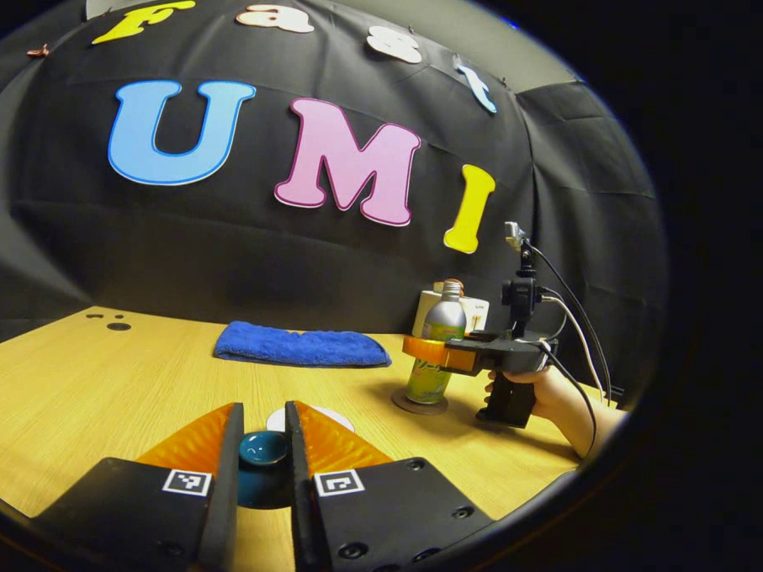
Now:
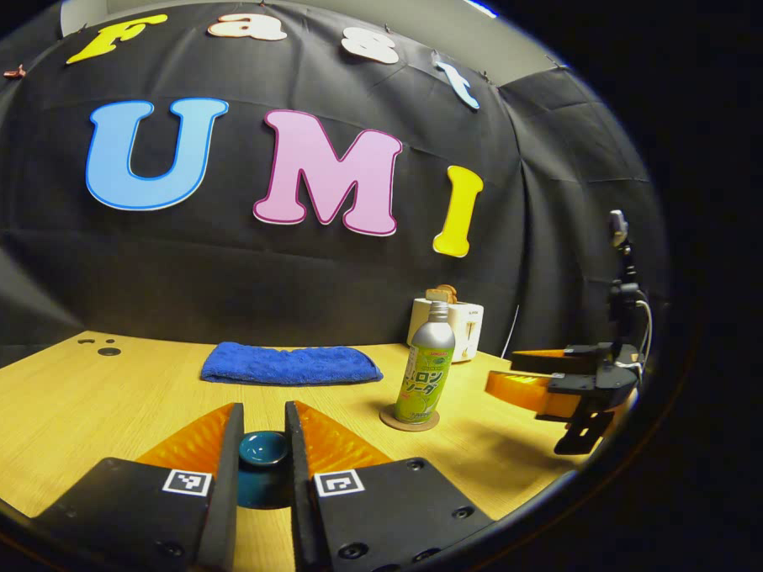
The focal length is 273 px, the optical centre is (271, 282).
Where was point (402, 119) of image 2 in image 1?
[422, 116]
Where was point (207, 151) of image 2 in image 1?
[232, 132]
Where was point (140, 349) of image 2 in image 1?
[151, 325]
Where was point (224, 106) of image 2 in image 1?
[251, 90]
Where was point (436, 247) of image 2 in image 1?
[446, 242]
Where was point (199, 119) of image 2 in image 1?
[227, 101]
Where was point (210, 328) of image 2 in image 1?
[222, 306]
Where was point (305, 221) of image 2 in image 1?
[324, 206]
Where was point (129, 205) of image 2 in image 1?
[151, 180]
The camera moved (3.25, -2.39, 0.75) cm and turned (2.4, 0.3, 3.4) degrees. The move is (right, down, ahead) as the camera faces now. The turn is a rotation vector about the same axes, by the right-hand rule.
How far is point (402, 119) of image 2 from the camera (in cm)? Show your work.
Match in image 1: (422, 116)
Lens distortion: too large to triangulate
Estimated depth ≈ 60.3 cm
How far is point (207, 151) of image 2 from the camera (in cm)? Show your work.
Match in image 1: (232, 132)
Lens distortion: too large to triangulate
Estimated depth ≈ 54.7 cm
